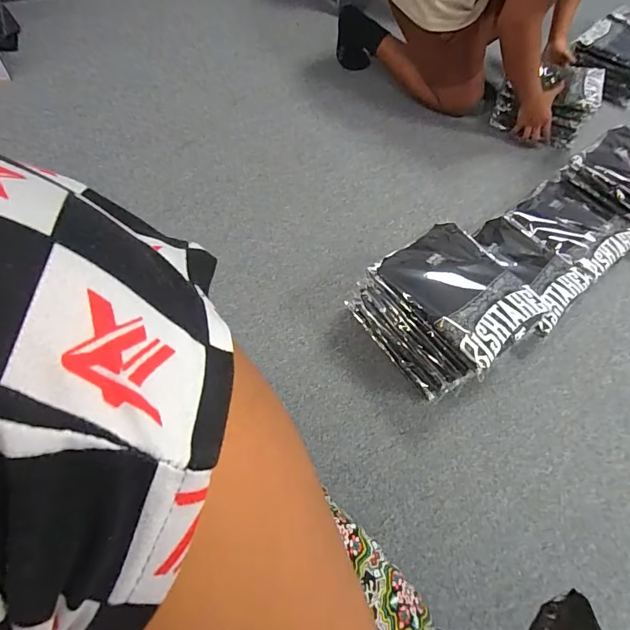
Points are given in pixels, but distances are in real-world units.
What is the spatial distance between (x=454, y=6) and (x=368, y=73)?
1.309 feet

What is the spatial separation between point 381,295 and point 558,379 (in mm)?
467

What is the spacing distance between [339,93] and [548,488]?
1.246m

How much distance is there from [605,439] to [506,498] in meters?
0.271

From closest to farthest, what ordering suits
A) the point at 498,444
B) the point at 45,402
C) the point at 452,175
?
1. the point at 45,402
2. the point at 498,444
3. the point at 452,175

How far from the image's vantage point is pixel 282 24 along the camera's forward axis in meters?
1.514

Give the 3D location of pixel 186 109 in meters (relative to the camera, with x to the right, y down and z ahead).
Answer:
(-0.392, -0.627, 1.293)

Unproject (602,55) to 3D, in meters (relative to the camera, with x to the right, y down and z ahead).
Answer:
(0.947, -0.854, 1.397)

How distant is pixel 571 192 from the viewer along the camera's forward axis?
3.715 feet

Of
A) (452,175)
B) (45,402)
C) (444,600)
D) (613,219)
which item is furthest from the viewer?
(452,175)

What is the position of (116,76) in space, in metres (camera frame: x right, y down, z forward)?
(-0.633, -0.758, 1.352)

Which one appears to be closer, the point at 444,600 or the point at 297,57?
the point at 444,600

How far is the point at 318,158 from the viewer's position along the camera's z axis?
1.236 metres

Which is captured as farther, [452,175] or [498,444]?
[452,175]

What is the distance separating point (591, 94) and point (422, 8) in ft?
1.898

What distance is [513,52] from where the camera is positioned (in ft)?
3.730

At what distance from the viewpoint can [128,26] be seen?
4.491ft

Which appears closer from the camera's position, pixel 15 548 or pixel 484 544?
pixel 15 548

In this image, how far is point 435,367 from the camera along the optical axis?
83.1cm

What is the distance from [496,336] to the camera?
29.46 inches

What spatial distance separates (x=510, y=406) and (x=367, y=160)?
78.2 cm

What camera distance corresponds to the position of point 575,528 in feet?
2.638

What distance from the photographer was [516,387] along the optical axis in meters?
0.941
